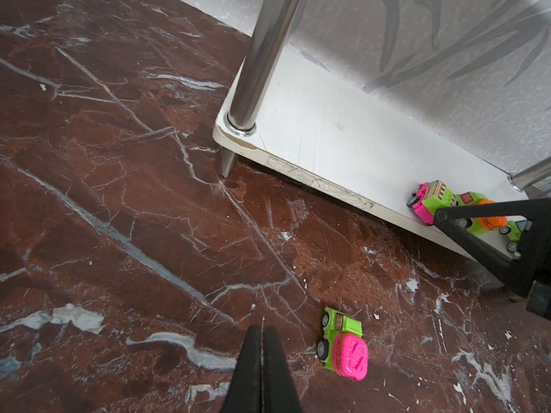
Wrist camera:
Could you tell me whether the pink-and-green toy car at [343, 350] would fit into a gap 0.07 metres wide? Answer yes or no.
yes
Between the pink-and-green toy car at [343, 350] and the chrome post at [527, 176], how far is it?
roughly 44.0 centimetres
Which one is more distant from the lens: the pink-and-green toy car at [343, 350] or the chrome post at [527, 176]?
the chrome post
